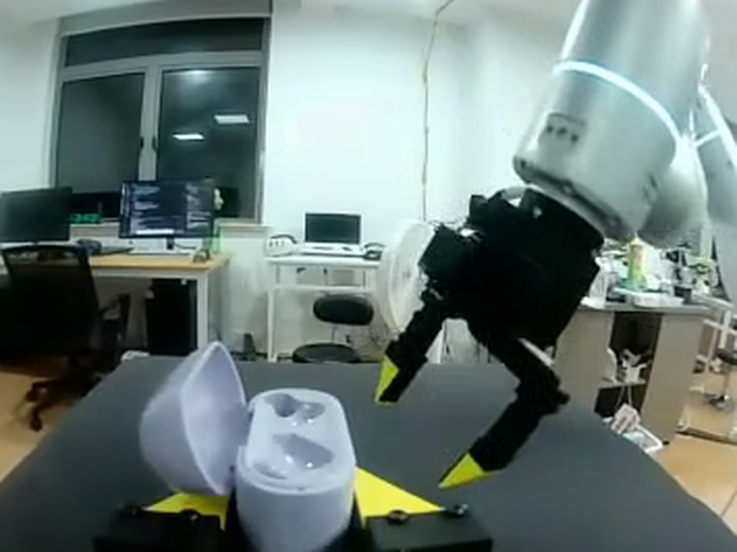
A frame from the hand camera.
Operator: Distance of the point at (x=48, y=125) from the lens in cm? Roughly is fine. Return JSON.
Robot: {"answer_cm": 251}
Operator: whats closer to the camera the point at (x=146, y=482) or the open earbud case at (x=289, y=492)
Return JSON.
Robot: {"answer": "open earbud case at (x=289, y=492)"}
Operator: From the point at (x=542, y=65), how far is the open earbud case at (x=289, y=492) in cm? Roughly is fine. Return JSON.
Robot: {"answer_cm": 330}
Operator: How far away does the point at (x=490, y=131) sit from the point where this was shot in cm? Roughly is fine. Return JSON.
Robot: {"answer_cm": 271}
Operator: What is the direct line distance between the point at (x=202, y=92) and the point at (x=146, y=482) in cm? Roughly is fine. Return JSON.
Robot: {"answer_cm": 298}
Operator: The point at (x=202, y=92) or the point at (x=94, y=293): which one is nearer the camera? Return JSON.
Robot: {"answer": "point at (x=94, y=293)"}
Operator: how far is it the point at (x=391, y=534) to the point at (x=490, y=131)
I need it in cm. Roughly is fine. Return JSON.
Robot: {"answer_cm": 294}
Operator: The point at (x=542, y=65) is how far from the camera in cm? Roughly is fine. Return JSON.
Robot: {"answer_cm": 269}
